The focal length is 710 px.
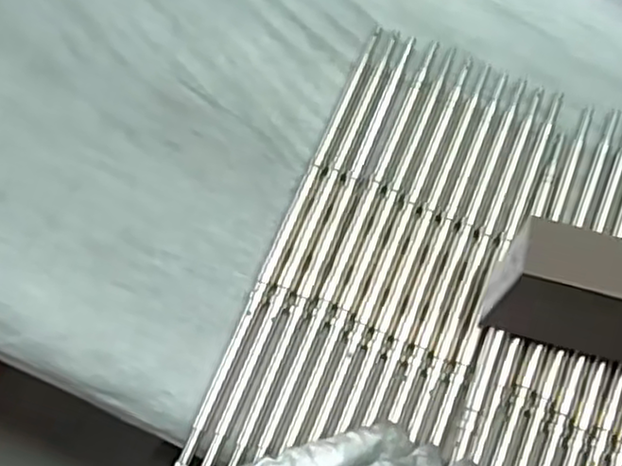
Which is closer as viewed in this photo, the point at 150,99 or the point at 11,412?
the point at 150,99

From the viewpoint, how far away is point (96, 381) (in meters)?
0.328

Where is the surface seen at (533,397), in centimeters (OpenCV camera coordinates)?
(10.2, 7.6, 32.5)

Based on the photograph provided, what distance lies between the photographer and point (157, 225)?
349 millimetres

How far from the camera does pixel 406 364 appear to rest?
1.077ft

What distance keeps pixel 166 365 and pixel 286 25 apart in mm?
192

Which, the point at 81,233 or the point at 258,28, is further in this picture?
the point at 258,28

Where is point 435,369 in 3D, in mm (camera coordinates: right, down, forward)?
(58, 63, 328)

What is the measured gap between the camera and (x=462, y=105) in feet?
1.221

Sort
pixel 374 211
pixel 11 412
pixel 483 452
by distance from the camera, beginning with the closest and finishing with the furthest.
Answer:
pixel 483 452 → pixel 374 211 → pixel 11 412

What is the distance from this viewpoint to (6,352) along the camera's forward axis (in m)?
0.337

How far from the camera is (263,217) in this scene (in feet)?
1.161

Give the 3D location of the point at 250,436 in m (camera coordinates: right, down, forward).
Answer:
(-0.027, 0.092, 0.317)

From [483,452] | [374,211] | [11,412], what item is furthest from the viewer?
[11,412]

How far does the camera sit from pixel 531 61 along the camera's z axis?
383 mm

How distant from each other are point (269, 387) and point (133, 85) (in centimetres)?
17.4

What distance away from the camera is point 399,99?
37.2 centimetres

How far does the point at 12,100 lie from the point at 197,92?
0.097m

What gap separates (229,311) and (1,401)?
3.134 ft

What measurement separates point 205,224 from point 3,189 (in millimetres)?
105

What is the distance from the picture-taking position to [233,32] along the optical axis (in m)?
0.383

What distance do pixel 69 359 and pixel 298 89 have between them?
179 mm

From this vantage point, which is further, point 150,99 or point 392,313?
point 150,99
